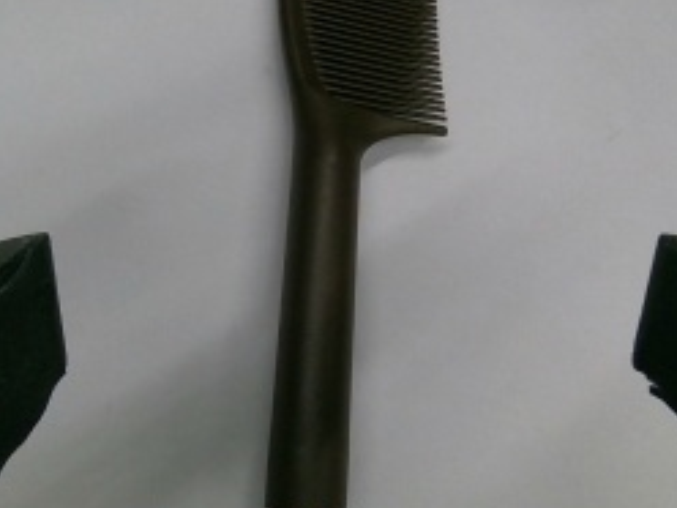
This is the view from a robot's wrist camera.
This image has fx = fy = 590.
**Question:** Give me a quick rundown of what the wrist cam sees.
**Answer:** A dark brown comb lies on a plain pale surface, with its handle running down to the bottom edge and its toothed part cut off at the top. Black gripper jaws show at the left and right edges. Nothing else is on the surface.

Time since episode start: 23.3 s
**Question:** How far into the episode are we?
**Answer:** 23.3 s

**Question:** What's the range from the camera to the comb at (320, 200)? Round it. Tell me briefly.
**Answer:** Depth: 0.15 m.

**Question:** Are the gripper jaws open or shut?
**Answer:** They're open, with a wide gap between them.

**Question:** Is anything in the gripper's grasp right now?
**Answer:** No, the jaws are wide apart and not touching anything.

